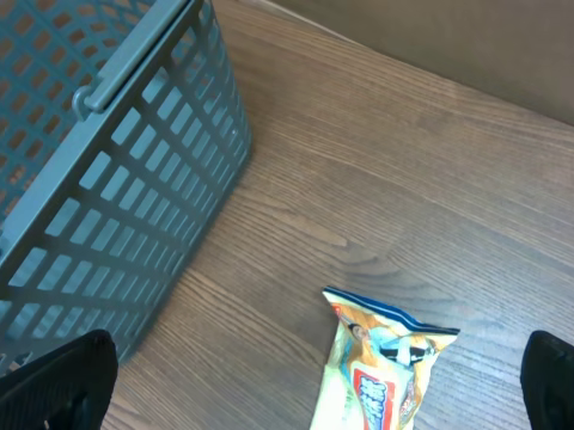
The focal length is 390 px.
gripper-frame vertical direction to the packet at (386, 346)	down
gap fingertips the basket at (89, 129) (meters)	0.20
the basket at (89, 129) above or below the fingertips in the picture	above
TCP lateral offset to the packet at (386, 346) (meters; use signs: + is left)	-0.07
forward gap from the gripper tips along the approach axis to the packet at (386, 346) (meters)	0.19
